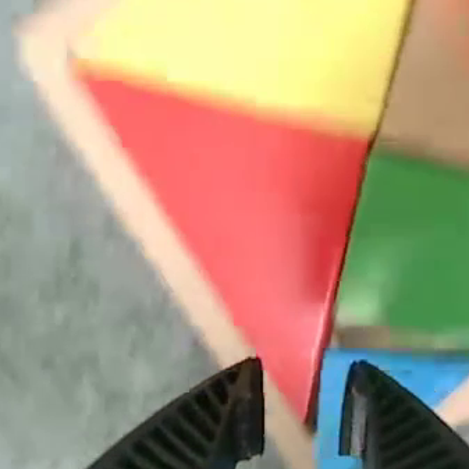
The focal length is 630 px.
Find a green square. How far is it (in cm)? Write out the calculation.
Pixel: (444, 235)
Opposite edges: (419, 348), (463, 167)
Size in pixels = sqrt((463 - 419)^2 + (348 - 167)^2) = 186 px
True size ≈ 4.0 cm
Depth = focal length * true size / size in pixels = 630 * 4.0 / 186 = 13.5 cm
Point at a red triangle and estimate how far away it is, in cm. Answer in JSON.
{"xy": [255, 191], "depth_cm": 13.5}
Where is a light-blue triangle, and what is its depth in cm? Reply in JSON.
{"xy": [432, 375], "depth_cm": 13.7}
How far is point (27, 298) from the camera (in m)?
0.184
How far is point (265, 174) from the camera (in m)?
0.133
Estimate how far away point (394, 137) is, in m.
0.121
